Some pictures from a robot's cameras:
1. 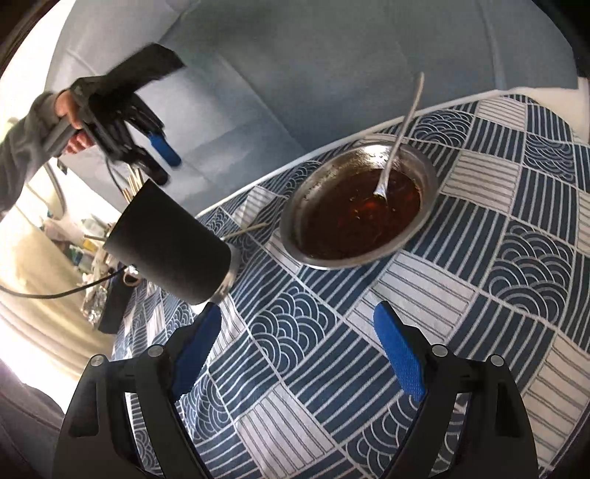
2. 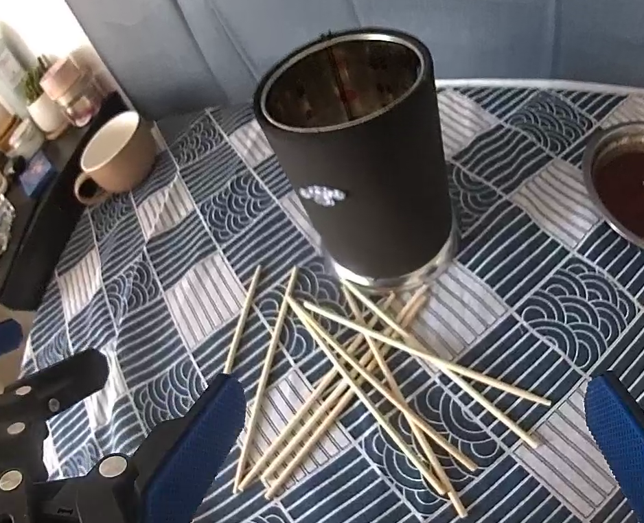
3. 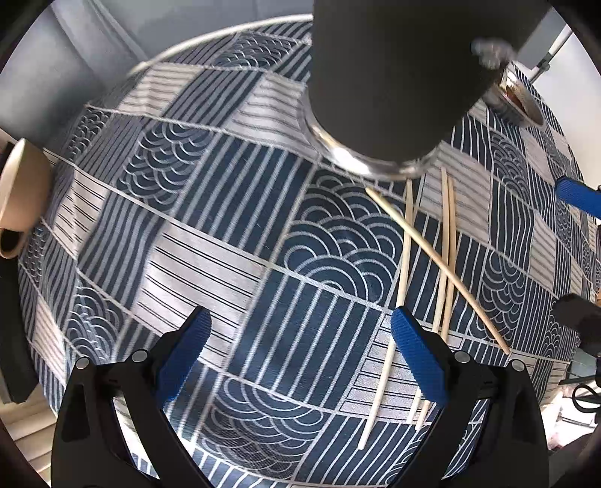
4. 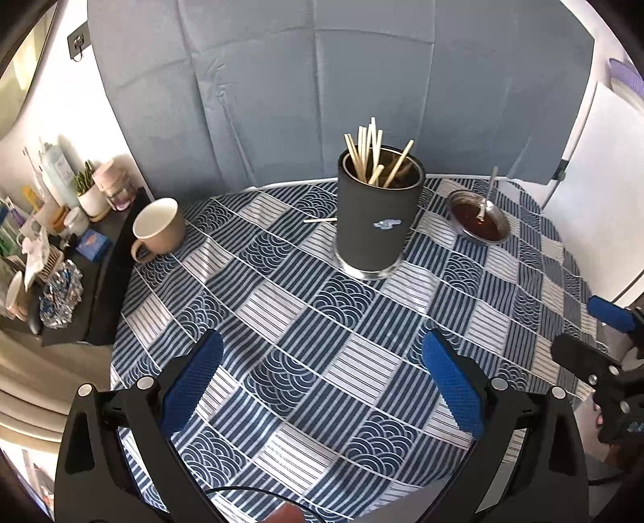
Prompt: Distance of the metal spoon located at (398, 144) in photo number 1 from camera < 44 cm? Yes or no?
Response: Yes

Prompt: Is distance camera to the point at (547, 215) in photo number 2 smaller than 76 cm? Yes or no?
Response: Yes

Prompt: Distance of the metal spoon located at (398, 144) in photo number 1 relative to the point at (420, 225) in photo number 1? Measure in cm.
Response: 9.8 cm

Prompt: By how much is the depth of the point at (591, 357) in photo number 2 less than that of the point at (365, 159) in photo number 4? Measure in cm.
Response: 5.1 cm

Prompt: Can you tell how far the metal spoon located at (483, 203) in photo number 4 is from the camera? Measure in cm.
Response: 42.7 cm

